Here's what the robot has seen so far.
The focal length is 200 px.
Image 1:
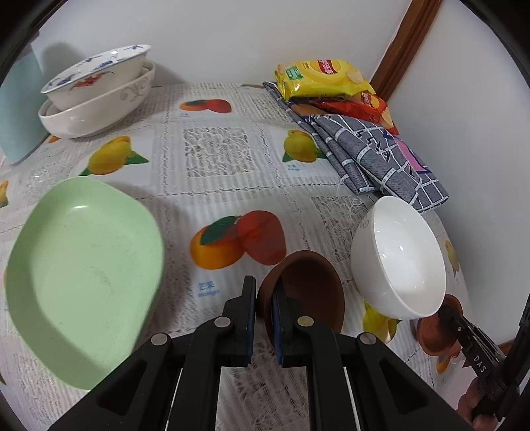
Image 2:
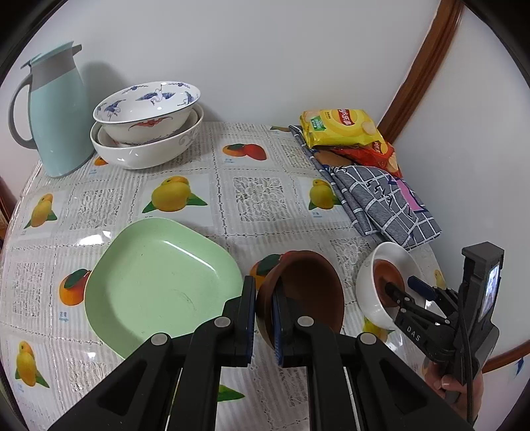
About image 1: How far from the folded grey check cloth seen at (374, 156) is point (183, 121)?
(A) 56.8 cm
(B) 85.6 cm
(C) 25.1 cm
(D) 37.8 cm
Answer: C
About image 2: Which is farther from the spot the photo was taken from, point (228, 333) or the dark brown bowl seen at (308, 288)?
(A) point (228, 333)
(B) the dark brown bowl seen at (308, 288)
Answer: B
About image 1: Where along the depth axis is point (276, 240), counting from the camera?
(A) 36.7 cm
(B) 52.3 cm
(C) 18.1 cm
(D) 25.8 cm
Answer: C
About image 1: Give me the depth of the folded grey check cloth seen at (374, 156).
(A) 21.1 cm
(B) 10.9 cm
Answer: A
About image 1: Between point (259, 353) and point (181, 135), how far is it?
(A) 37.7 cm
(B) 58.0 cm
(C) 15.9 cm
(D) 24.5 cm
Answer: D
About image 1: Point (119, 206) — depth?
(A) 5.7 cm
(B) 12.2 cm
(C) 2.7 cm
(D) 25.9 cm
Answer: B
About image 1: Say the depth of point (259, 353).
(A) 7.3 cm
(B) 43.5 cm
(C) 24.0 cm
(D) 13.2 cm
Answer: D
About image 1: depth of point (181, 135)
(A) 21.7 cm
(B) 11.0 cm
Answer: A
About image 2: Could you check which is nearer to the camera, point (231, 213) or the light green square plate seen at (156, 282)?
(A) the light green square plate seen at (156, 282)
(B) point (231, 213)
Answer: A
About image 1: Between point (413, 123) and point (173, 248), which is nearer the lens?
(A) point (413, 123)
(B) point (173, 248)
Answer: B
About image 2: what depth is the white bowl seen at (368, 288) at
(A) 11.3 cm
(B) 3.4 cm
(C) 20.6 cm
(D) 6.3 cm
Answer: C
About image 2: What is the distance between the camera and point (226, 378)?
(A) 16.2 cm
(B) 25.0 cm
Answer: A
